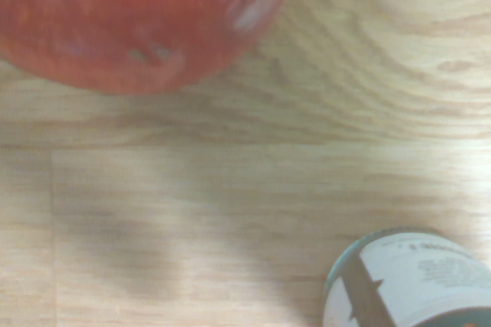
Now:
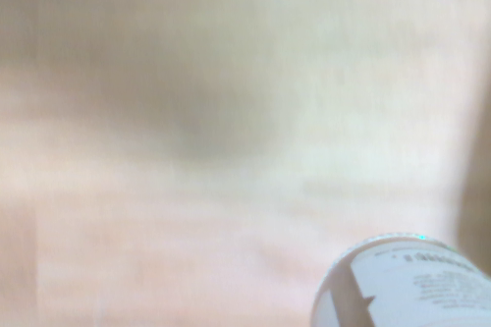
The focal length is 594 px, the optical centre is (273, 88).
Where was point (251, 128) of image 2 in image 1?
out of view
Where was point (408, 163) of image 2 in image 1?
out of view
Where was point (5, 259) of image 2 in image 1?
out of view
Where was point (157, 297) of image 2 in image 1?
out of view
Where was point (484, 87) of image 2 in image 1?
out of view
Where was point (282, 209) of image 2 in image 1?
out of view
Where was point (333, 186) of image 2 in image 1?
out of view
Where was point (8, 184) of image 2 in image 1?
out of view
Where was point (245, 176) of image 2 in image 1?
out of view
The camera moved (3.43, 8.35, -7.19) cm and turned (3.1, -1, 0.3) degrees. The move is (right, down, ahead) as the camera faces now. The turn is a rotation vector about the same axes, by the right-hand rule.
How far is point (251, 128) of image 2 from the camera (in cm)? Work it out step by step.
In image 1: out of view, so can't triangulate
Depth ≈ 25.9 cm
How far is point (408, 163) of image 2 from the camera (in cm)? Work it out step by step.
In image 1: out of view, so can't triangulate
Depth ≈ 26.0 cm
